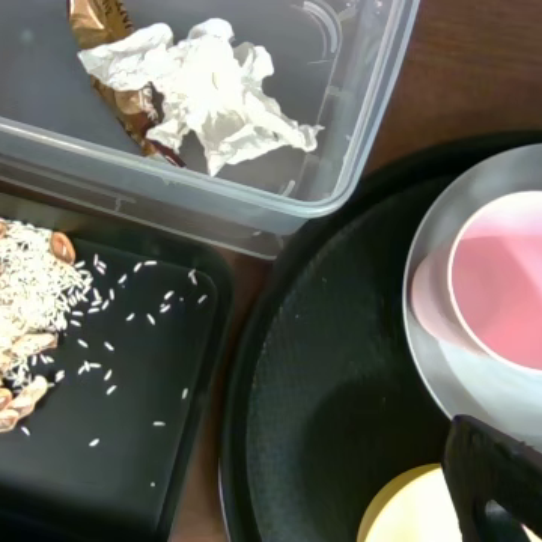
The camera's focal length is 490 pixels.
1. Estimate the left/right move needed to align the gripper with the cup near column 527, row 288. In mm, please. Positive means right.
165
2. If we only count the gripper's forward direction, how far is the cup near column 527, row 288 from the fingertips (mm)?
153
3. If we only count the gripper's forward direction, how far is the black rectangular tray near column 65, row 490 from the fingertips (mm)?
125
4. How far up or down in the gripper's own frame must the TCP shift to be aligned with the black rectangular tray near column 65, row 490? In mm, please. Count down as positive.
164
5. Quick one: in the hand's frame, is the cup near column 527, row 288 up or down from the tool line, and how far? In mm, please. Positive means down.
47
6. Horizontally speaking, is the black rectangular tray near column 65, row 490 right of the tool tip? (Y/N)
N.
